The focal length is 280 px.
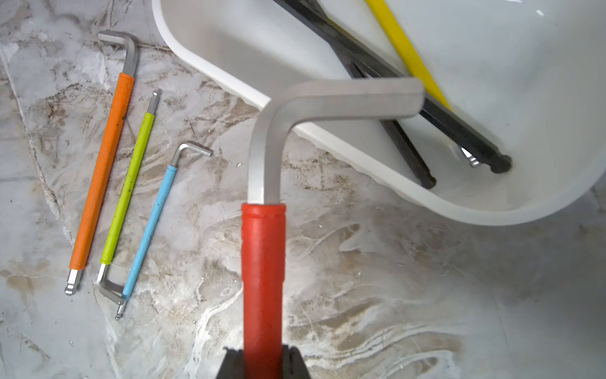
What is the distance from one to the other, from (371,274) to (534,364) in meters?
0.107

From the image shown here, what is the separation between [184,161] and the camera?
0.703 ft

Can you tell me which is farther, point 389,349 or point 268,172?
point 389,349

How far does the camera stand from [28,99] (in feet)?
0.754

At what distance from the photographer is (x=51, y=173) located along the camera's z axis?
0.724ft

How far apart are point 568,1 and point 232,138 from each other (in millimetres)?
220

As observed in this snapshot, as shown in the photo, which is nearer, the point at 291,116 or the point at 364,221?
the point at 291,116

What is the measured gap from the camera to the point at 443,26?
21.0 cm

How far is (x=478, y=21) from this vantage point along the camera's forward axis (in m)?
0.208

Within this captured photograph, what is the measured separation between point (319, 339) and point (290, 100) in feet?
0.549

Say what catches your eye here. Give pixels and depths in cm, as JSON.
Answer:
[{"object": "desktop", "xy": [429, 303], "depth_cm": 19.4}, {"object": "orange key", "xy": [102, 169], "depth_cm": 20.9}]

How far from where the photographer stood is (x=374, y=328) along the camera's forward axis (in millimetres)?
194

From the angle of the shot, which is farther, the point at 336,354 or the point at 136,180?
the point at 136,180

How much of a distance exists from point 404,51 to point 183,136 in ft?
0.561

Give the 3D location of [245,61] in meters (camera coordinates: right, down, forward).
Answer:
(-0.046, -0.093, 0.216)

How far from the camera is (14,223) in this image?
21.8cm

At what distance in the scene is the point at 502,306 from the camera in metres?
0.192

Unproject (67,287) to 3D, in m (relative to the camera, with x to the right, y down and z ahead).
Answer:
(-0.195, 0.075, 0.199)
